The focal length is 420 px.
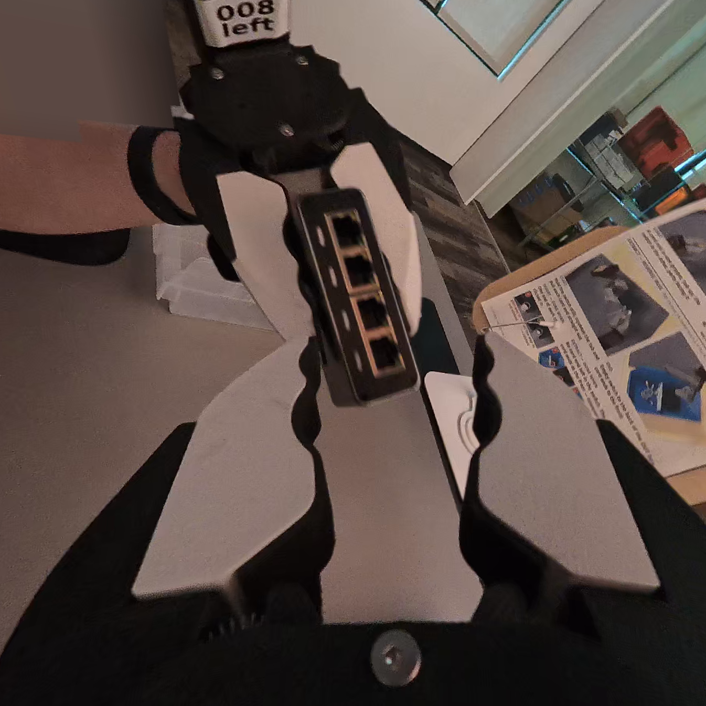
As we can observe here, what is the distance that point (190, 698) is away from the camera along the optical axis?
1.90 inches

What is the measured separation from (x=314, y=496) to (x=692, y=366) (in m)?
0.508

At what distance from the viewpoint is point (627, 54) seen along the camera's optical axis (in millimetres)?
2815

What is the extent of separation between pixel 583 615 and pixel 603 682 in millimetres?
11

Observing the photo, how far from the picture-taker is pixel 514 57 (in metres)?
2.998

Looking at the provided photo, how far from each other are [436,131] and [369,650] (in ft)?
12.393

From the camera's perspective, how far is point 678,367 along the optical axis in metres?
0.423

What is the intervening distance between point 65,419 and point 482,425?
0.366m

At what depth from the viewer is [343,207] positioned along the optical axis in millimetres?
168

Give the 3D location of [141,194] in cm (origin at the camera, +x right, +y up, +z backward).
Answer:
(-14.0, 10.6, -31.0)

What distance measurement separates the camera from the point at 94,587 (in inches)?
2.58

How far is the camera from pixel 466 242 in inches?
121.43

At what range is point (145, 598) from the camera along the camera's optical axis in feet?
0.208

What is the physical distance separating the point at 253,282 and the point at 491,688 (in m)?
0.160

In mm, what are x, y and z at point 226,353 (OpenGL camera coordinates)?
(-131, -3, -477)

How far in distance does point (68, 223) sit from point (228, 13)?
0.235 metres

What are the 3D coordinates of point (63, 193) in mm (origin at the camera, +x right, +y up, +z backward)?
(-199, 111, -328)

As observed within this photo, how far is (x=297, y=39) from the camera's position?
2.641m
